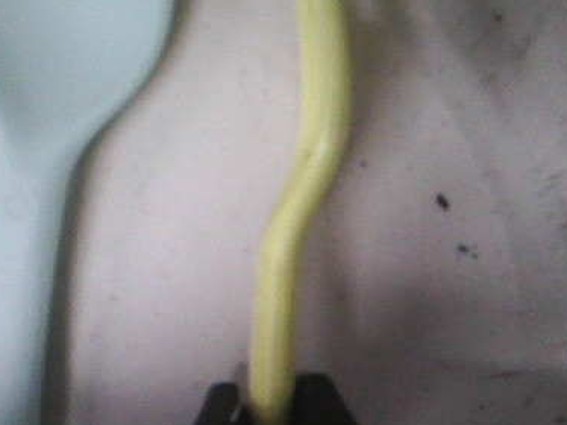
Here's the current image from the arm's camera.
the spot at 366,55 ↔ the spot at 314,245 distance (mm): 31
camera-to-spot at 6,413 distance (mm): 117
spatial distance the spot at 507,58 to the spot at 385,91 (mm): 18
depth of the spot at 132,25 (mm): 114
camera range to the spot at 507,58 (mm): 115
viewer distance to the spot at 314,245 (mm): 120
the spot at 385,91 depth value (mm): 118
